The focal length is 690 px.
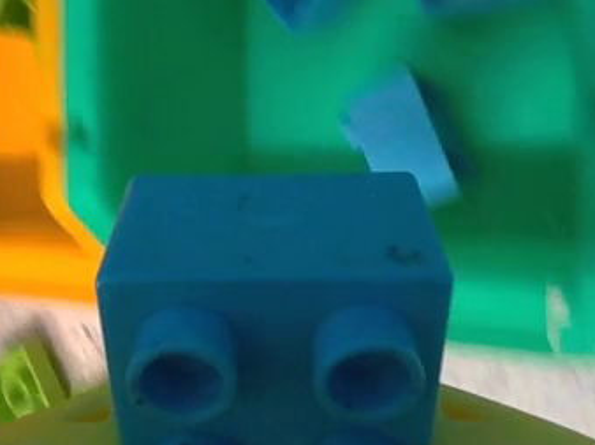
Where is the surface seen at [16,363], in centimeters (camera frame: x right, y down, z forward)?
(-11.0, 5.5, 27.1)

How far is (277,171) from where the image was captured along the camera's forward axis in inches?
8.70

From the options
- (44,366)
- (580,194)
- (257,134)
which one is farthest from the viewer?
(44,366)

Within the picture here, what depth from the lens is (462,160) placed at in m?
0.185

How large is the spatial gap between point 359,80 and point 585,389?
108 mm

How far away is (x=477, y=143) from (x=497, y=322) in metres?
0.055

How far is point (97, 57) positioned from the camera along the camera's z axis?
155 millimetres

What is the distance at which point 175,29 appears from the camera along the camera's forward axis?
0.183m

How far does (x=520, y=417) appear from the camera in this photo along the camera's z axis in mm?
80

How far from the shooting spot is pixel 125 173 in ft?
0.545

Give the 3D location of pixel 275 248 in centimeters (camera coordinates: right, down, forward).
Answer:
(-0.2, 0.2, 6.5)

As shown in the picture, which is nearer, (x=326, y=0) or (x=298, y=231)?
(x=298, y=231)

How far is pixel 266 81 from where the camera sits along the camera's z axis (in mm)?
219

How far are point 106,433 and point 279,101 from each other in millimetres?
156

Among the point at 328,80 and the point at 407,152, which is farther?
the point at 328,80

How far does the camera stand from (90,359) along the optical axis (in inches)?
10.55

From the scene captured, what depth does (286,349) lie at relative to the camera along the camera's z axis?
0.064 m

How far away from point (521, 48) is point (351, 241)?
0.144 metres

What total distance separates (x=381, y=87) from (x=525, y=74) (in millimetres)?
44

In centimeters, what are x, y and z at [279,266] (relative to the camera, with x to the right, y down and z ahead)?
(-0.2, 0.4, 6.2)

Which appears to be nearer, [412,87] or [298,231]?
[298,231]

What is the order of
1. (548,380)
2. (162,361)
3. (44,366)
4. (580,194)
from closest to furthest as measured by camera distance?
(162,361) → (580,194) → (548,380) → (44,366)

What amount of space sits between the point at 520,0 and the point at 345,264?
151mm
